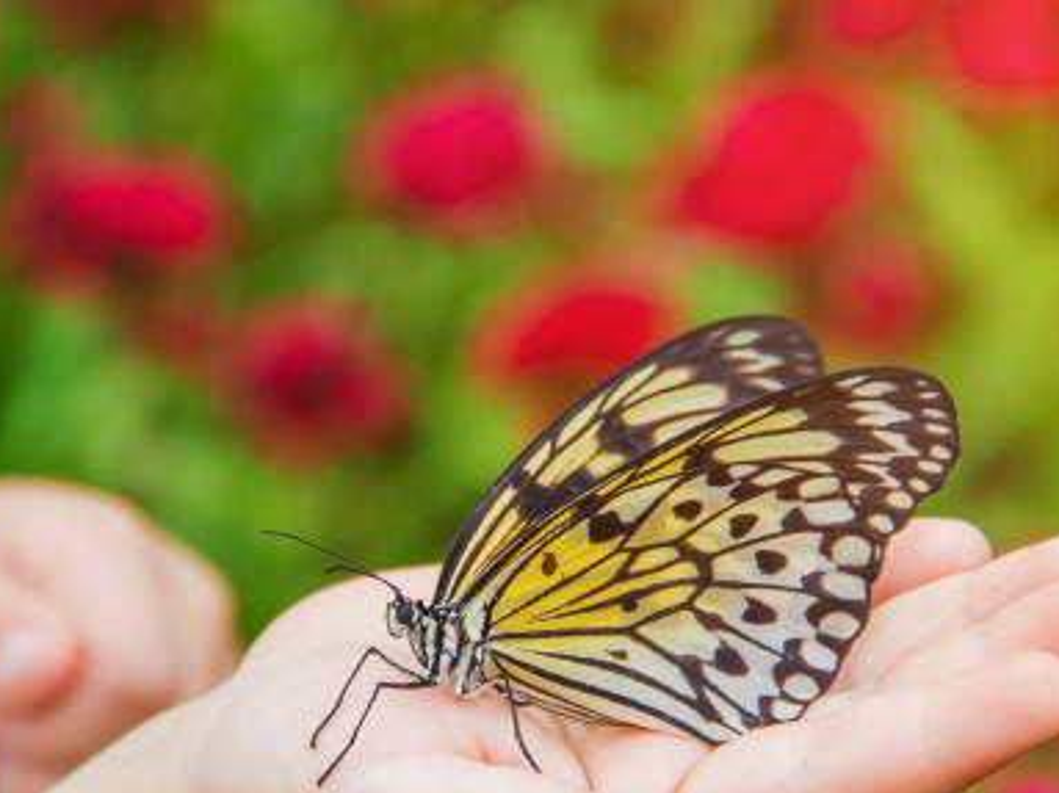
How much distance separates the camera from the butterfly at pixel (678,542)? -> ~32 cm
